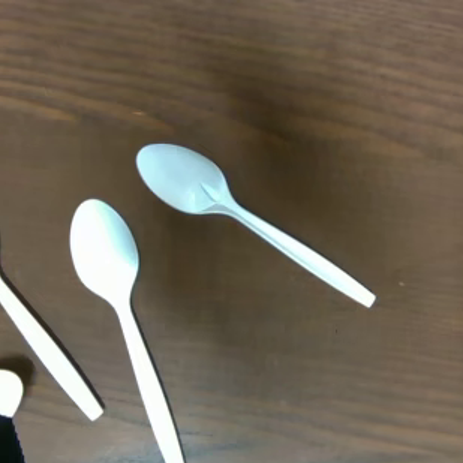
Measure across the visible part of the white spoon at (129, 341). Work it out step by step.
Physical size ≈ 15.4 cm
Edge pixels: (89, 199), (162, 454)
Apparent size = sqrt((162 - 89)^2 + (454 - 199)^2) = 265 px
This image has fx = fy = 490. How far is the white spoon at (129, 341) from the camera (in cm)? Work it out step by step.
Distance = focal length * physical size / apparent size = 490 * 15.4 / 265 = 28.5 cm
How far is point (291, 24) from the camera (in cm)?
32.2
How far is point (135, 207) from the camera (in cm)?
29.5
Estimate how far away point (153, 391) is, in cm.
27.7
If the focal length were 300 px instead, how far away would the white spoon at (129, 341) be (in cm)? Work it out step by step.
Distance = focal length * physical size / apparent size = 300 * 15.4 / 265 = 17.4 cm
